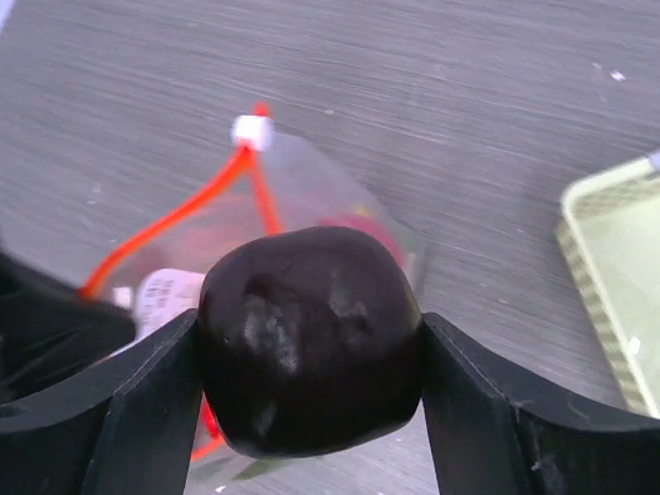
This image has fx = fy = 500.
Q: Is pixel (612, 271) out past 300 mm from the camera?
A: Yes.
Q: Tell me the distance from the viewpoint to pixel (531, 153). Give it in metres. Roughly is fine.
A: 0.45 m.
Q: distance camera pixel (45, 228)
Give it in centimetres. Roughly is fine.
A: 55 cm.
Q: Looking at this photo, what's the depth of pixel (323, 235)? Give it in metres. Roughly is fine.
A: 0.13 m.
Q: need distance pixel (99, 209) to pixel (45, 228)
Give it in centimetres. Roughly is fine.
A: 7 cm.
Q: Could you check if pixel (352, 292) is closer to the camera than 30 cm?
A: Yes.
